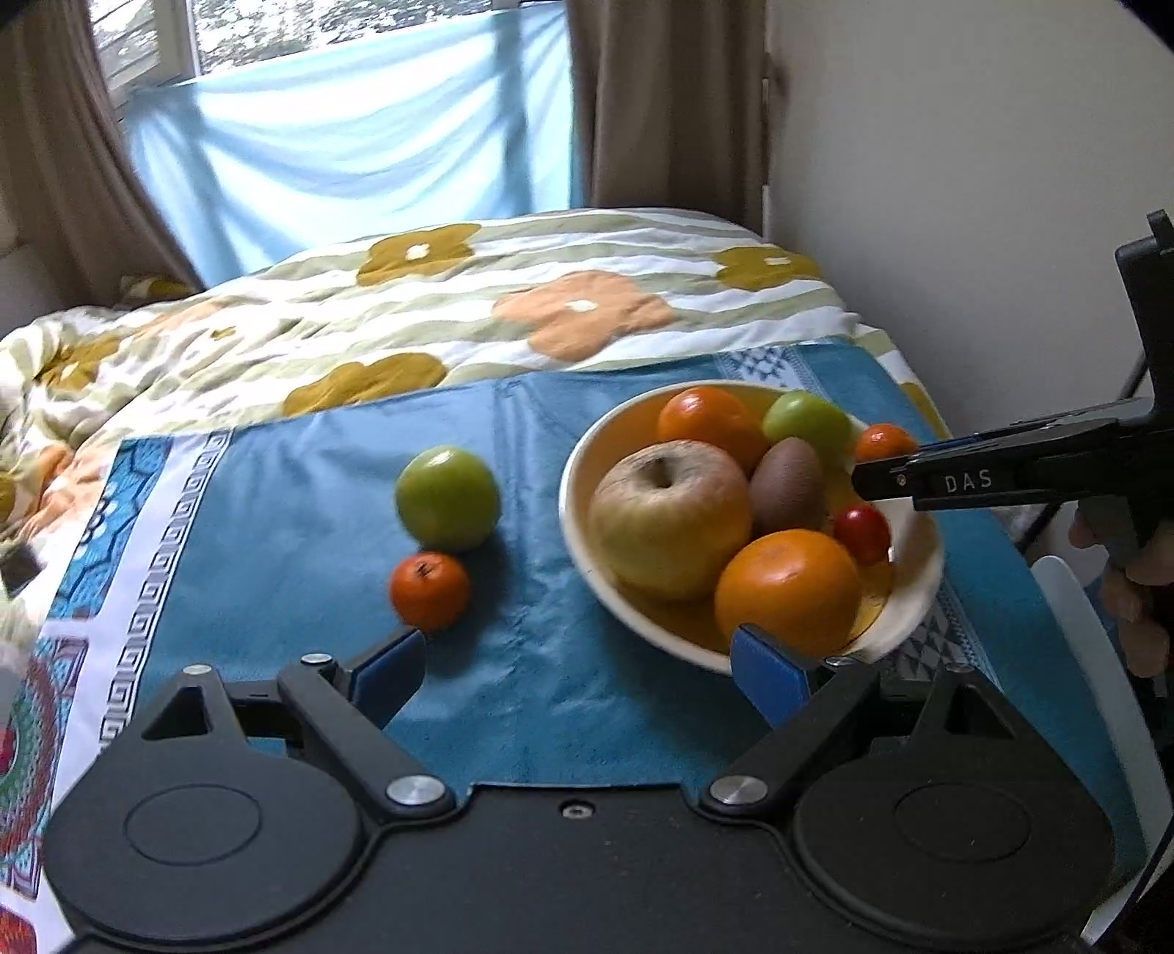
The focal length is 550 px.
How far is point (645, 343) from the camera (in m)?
0.803
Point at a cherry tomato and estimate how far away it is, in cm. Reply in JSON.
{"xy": [862, 528], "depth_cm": 25.6}
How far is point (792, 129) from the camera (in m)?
1.060
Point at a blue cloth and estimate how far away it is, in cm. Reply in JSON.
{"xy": [446, 120], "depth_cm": 122.2}
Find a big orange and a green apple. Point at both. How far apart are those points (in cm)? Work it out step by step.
Big orange: pixel (797, 584), depth ≈ 19.0 cm
Green apple: pixel (446, 494), depth ≈ 26.7 cm
Offset in the image plane ≈ 15.0 cm
Depth offset = 26.7 - 19.0 = 7.7 cm
Total distance = √(offset in the image plane² + depth offset²) = √(15.0² + 7.7²) = 16.9 cm
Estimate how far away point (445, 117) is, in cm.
121.4
